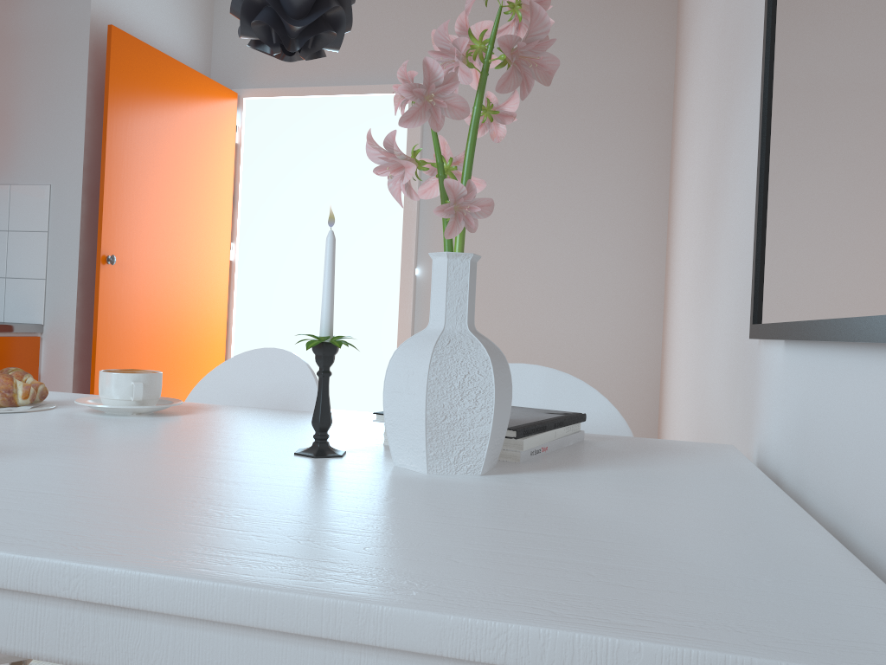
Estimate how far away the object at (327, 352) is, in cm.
91.2
